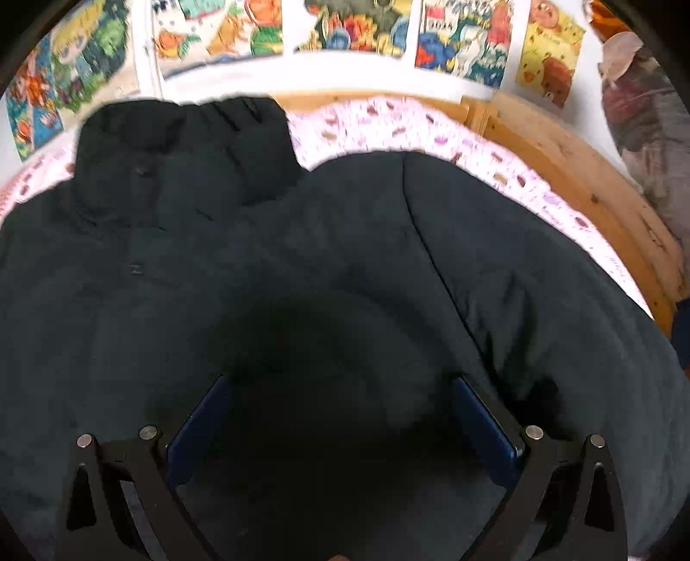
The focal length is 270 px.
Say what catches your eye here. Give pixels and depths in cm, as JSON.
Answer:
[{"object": "large black padded jacket", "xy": [268, 258], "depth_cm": 17.0}, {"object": "pink dotted sheet", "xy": [388, 125], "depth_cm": 27.9}]

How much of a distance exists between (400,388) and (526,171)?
1.008ft

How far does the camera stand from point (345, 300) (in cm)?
13.8

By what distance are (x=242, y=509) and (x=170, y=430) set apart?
0.165 feet

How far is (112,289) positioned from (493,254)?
253 mm

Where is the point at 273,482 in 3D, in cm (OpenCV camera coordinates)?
(-2.8, 7.5, 8.9)

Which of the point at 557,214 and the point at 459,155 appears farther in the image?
the point at 459,155

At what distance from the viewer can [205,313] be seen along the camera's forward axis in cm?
14.9

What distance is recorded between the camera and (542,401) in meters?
0.083

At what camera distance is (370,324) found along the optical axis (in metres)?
0.128

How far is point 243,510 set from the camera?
8.1 cm

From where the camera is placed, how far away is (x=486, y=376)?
4.18 inches

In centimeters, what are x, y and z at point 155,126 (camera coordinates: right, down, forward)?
(-17.4, -16.3, 16.4)

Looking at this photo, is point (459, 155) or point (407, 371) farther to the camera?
point (459, 155)

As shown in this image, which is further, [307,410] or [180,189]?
[180,189]

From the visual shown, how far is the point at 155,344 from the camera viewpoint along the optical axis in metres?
0.131

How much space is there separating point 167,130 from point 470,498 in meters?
0.342

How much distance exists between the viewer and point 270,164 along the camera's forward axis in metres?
0.195
